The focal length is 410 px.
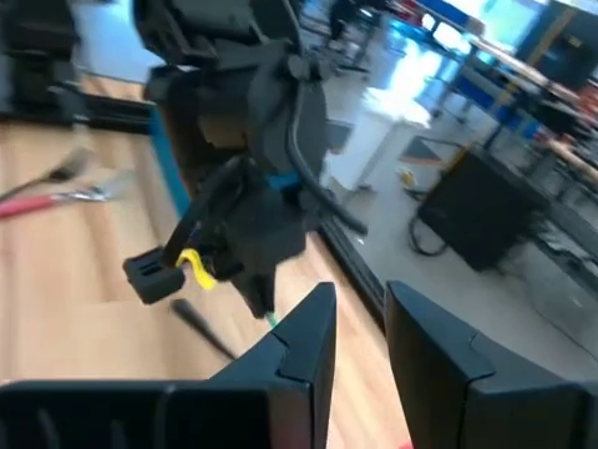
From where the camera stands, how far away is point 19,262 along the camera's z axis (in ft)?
1.359

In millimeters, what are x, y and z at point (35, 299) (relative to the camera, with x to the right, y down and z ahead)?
(-245, 71, 391)

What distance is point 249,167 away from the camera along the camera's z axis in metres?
0.285

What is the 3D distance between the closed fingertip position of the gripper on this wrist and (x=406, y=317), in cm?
2.3

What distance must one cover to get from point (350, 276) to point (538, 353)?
77.25 inches

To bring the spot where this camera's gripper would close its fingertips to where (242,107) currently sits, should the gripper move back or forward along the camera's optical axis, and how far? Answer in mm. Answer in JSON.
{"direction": "forward", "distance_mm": 121}

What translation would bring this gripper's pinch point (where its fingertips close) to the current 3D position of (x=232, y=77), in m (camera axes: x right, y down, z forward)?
(-0.056, -0.105, 0.132)

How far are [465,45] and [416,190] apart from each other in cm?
208.2

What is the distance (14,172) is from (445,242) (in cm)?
237.3

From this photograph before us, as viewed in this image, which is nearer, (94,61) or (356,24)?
(94,61)

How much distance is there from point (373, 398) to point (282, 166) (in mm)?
318

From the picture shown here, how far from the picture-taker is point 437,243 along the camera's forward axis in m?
2.466

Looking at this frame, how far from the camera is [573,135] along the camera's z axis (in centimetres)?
256.9

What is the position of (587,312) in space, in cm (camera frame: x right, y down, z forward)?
(194.0, 59.1, 256.4)

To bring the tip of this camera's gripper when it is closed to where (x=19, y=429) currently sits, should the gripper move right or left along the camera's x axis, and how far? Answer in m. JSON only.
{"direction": "left", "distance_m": 0.042}

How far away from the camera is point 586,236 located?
2.193 meters

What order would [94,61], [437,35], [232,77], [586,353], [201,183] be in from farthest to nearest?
1. [437,35]
2. [586,353]
3. [94,61]
4. [201,183]
5. [232,77]

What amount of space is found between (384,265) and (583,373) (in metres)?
1.217

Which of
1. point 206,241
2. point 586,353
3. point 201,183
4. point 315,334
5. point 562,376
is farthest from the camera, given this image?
point 586,353

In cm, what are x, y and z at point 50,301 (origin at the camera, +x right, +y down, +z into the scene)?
(-23.4, 7.3, 39.5)

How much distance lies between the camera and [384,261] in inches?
84.50

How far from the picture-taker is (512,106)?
3.043m

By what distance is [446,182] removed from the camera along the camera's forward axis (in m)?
2.420

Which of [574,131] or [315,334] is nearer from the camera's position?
[315,334]

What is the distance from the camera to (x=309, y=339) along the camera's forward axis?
7.1 centimetres

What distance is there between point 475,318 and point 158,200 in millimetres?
1937

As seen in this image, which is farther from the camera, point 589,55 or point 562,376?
point 589,55
